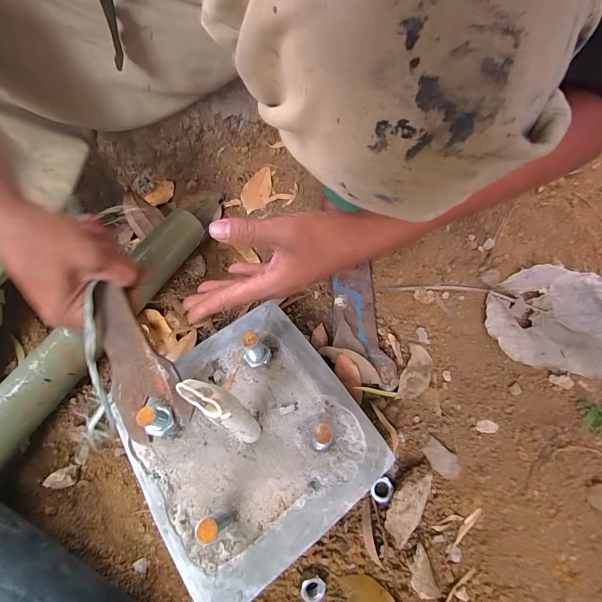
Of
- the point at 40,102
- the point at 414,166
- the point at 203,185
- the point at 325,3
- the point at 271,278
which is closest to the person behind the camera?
the point at 325,3

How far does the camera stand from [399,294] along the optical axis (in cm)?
44.3

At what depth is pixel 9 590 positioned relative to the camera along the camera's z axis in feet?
0.90

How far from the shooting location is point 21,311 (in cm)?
44.5

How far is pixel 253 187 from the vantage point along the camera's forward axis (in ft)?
1.71

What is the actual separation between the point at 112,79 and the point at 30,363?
31.4 centimetres

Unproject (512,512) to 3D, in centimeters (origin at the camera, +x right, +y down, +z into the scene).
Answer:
(22.3, 22.4, 36.7)

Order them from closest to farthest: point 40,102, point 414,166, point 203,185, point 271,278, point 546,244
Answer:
point 414,166, point 271,278, point 40,102, point 546,244, point 203,185

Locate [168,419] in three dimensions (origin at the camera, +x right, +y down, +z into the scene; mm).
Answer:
(-111, 99, 291)

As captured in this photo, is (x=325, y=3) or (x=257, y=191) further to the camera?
(x=257, y=191)

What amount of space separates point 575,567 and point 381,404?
0.25 metres

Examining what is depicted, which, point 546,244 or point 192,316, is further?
point 546,244

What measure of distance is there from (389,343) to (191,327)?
243 mm

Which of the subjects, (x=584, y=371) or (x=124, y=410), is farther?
(x=584, y=371)

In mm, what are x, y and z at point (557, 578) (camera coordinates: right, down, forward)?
(258, 279, 350)

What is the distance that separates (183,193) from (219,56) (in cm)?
20.3

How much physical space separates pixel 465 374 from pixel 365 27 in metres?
0.39

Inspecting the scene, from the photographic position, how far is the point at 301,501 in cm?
29.3

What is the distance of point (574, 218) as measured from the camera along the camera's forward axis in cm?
46.9

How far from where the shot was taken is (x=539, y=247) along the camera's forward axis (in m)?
0.46

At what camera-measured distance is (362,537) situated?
0.35 metres

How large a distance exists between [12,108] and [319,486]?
49.3 cm

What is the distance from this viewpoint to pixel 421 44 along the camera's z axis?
10.1 cm
